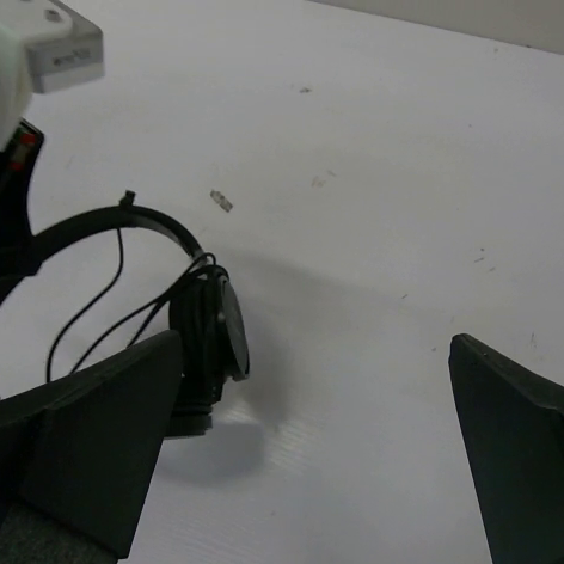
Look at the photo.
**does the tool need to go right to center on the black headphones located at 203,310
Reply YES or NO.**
NO

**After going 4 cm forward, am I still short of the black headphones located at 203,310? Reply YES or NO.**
YES

